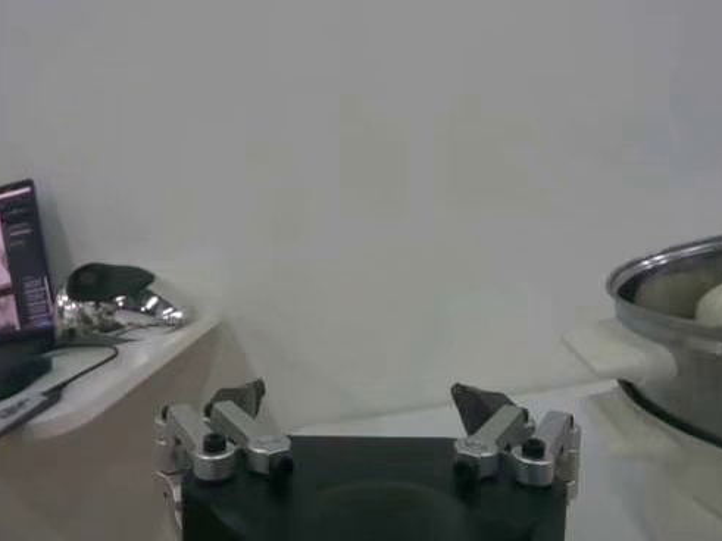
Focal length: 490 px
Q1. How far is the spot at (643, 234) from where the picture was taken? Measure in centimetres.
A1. 66.6 cm

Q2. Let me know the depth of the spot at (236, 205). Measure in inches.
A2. 28.1 in

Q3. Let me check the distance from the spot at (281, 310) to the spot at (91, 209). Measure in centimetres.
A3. 33.8 cm

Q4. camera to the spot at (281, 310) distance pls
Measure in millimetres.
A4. 732 mm

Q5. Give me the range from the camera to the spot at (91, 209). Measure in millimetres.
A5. 737 mm

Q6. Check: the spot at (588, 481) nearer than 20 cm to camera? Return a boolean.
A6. False

